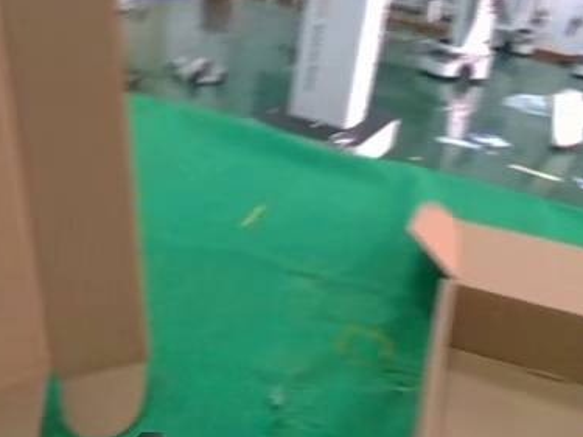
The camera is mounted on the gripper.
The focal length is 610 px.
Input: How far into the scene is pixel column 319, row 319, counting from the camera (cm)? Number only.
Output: 45.1
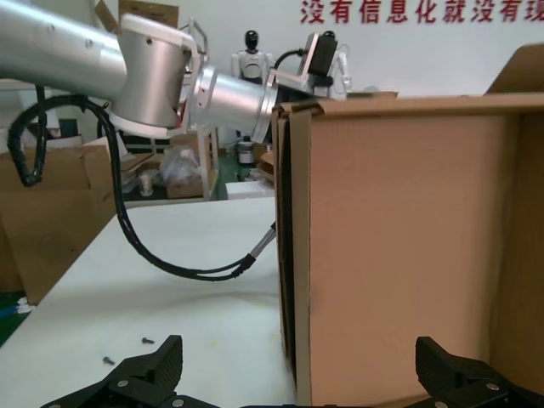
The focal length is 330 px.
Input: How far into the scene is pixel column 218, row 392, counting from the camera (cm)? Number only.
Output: 30.7
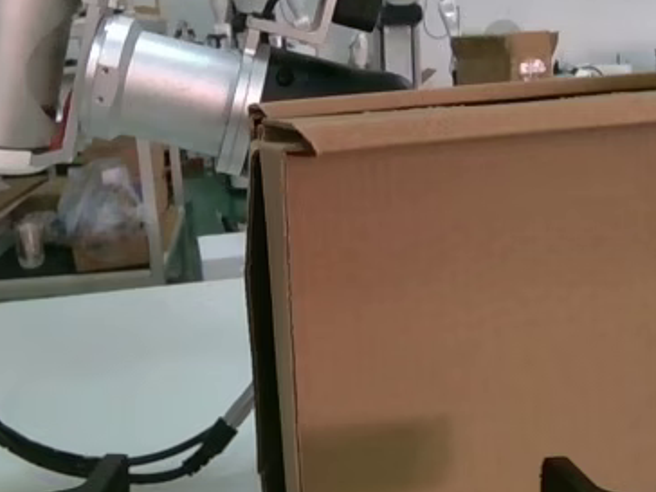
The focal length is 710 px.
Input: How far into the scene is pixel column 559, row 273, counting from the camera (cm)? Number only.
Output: 21.5
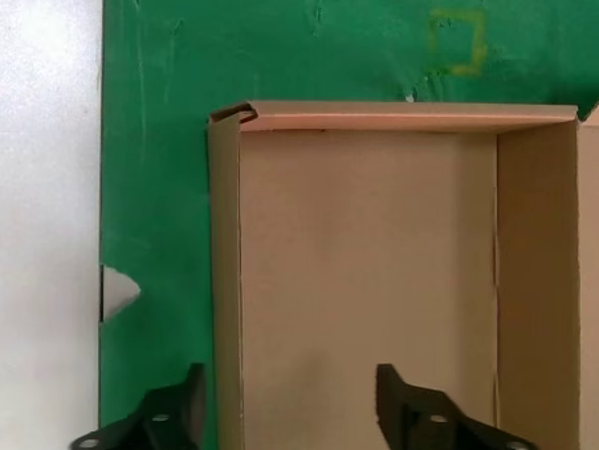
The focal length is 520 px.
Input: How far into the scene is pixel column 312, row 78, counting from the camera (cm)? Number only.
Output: 26.8
